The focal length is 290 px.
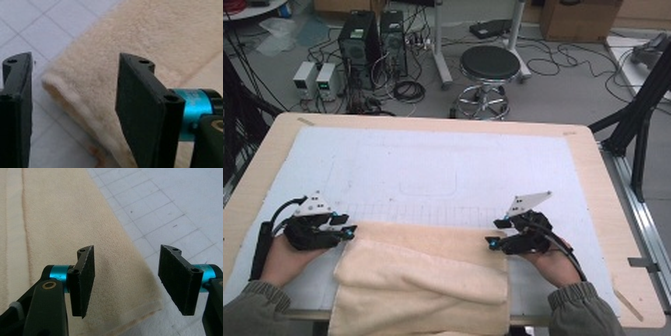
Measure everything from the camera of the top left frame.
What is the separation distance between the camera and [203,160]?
0.236ft

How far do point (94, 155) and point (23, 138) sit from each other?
5.4 cm

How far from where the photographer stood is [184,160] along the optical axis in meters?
0.109

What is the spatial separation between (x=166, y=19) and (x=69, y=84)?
0.074m

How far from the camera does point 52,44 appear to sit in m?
0.146

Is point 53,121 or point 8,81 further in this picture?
point 53,121

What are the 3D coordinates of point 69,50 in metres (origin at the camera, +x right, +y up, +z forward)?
(-0.020, 0.016, 0.136)

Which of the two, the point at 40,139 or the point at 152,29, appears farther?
the point at 152,29

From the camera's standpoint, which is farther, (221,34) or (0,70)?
(221,34)

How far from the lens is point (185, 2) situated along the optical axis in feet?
0.572

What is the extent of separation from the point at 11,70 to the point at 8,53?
58mm

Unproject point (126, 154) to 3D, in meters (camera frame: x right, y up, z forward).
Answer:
(0.005, -0.028, 0.122)

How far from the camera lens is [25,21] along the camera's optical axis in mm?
148

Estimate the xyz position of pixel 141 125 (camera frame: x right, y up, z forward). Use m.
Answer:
(0.008, -0.012, 0.087)

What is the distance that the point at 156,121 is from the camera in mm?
79

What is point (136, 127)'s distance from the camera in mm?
91

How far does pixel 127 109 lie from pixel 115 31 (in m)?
0.063

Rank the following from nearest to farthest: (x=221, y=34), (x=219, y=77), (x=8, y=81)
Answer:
(x=8, y=81) → (x=219, y=77) → (x=221, y=34)

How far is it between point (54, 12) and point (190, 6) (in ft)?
0.255

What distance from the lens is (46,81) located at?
0.122m

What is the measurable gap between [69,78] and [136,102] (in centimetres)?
4.1

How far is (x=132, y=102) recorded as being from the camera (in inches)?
3.67

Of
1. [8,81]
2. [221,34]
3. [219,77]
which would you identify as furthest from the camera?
[221,34]
